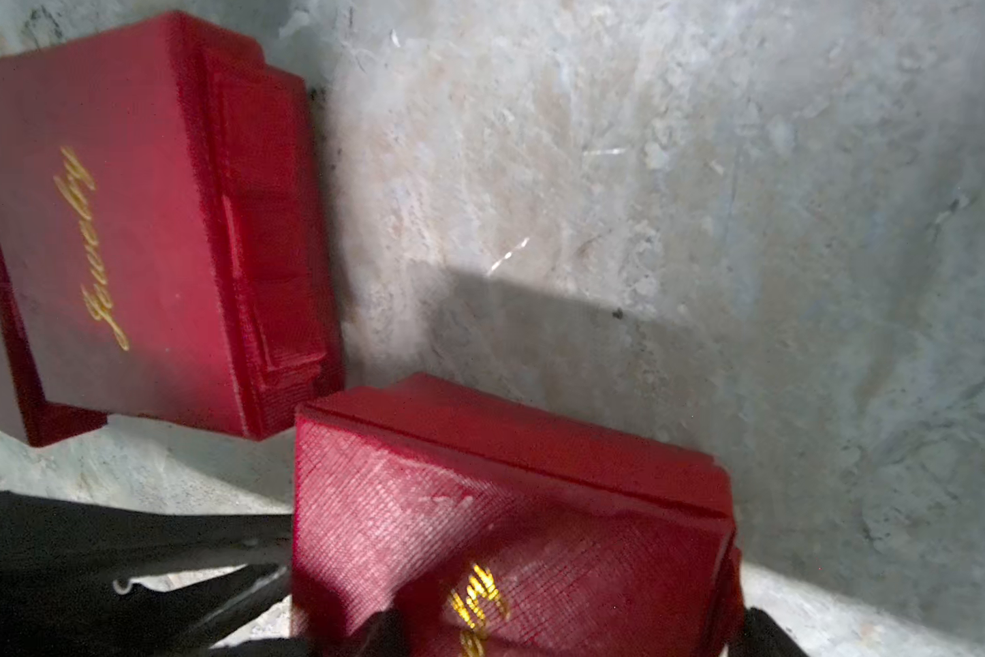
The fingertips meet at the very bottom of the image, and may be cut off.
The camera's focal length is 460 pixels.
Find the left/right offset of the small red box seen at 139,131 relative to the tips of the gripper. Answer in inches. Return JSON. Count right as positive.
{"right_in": -3.6}

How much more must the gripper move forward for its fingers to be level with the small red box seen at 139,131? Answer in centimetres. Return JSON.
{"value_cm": 4.8}

